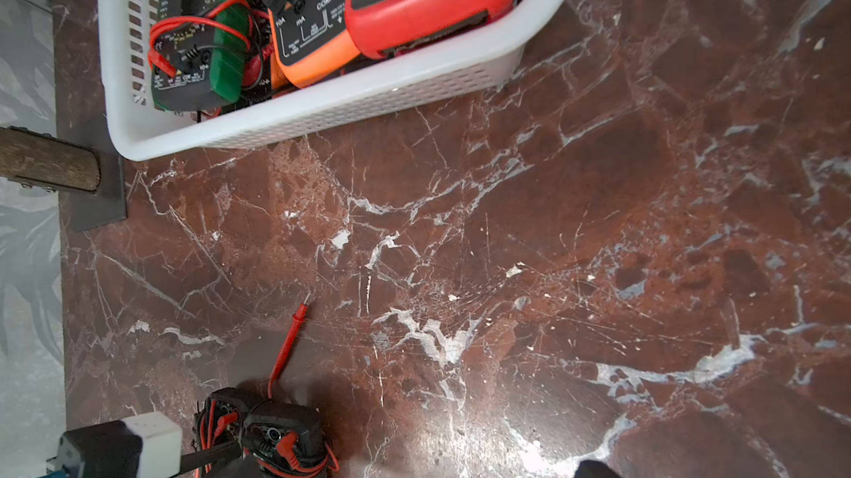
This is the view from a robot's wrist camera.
You point straight at the white perforated plastic basket seen at (469, 63) after moving 24 mm to the right and 104 mm up.
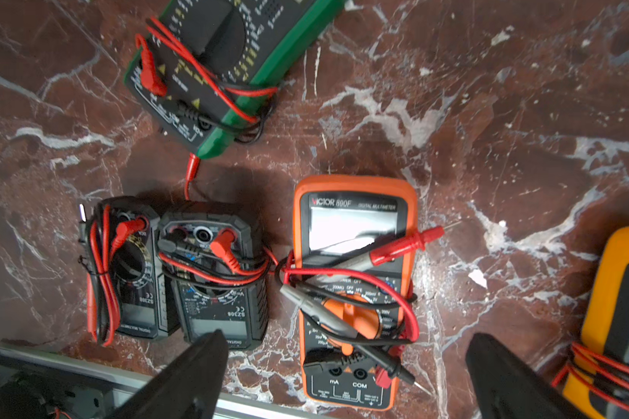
You point straight at the orange multimeter seen at (354, 213) after moving 5 mm to the right and 6 mm up.
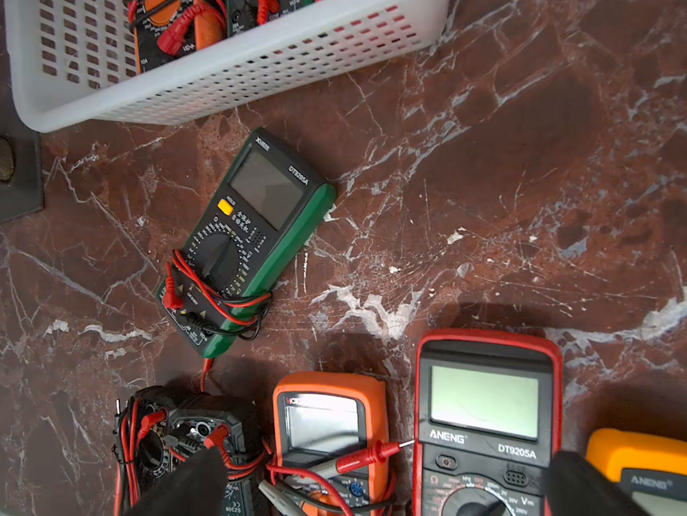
You point straight at the green multimeter seen at (273, 199) after moving 87 mm to the left and 13 mm up.
